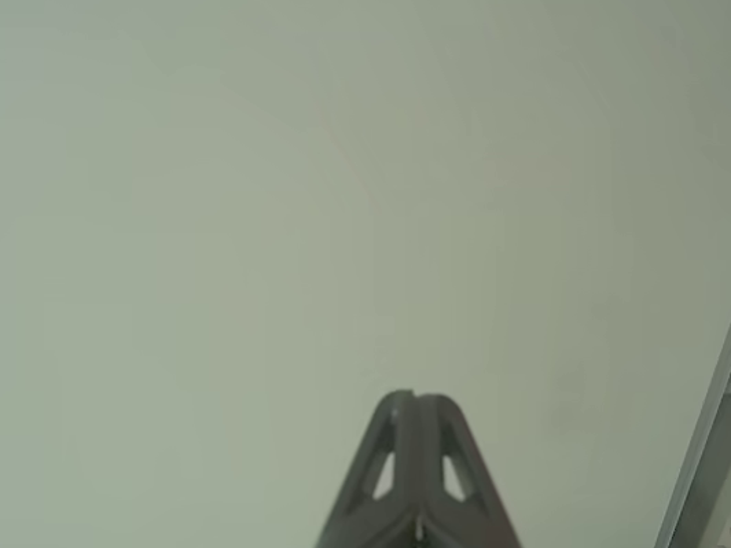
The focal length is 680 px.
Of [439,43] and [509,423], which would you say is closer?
[439,43]

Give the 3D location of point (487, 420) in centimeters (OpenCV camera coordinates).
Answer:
(14.0, 17.0, 75.5)

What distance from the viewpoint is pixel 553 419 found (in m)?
0.764

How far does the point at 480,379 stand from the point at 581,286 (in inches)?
5.86

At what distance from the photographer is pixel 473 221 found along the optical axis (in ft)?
2.157

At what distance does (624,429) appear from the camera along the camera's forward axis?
77.3 centimetres

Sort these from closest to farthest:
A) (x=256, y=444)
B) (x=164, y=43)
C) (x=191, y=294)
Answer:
(x=164, y=43)
(x=191, y=294)
(x=256, y=444)

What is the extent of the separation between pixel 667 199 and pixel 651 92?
0.347 feet

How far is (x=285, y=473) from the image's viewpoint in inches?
30.10

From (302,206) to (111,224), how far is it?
17.2cm

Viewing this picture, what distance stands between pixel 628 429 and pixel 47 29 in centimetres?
70.7

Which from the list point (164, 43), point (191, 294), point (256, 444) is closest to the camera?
point (164, 43)

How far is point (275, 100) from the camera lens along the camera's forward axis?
23.50 inches

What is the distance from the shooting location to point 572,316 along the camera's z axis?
70.5 cm

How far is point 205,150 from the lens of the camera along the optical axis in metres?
0.607

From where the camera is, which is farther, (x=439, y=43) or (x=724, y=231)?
(x=724, y=231)

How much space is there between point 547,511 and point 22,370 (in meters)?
0.629

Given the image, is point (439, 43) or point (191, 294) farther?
point (191, 294)

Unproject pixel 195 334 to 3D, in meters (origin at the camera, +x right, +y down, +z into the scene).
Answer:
(-0.168, 0.062, 0.679)

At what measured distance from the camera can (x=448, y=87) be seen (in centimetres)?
60.5

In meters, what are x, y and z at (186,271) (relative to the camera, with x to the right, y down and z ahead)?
(-0.168, 0.000, 0.651)

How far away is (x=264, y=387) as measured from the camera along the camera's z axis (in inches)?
28.09

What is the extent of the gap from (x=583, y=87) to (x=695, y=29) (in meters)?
0.103
